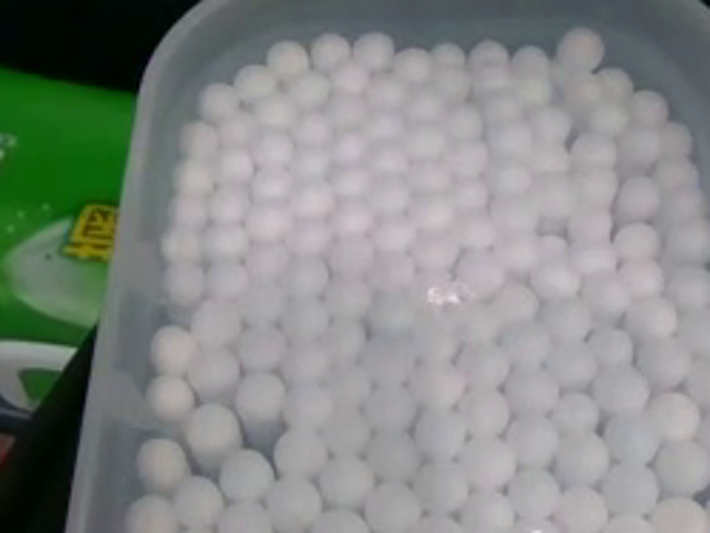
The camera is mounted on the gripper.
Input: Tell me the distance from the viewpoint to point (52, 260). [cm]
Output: 21.0 centimetres
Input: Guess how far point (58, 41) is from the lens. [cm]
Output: 38.7 centimetres
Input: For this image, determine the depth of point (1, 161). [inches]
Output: 8.7 inches
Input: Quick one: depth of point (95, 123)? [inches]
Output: 9.2 inches
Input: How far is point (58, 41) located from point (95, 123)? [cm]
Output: 17.4 centimetres
